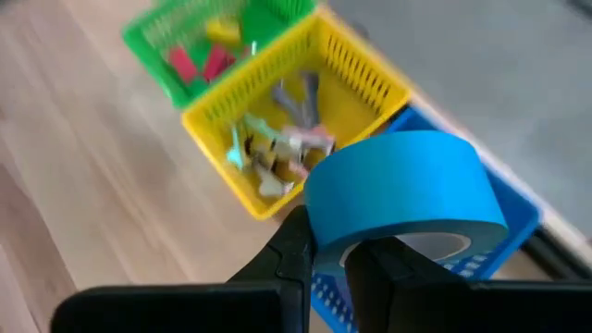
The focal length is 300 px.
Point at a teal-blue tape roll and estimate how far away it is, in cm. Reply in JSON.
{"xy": [401, 185], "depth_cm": 7.1}
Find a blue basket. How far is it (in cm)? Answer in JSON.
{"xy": [475, 267], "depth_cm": 19.2}
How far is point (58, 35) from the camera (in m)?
0.360
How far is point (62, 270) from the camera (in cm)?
27.4
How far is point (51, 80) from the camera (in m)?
0.341
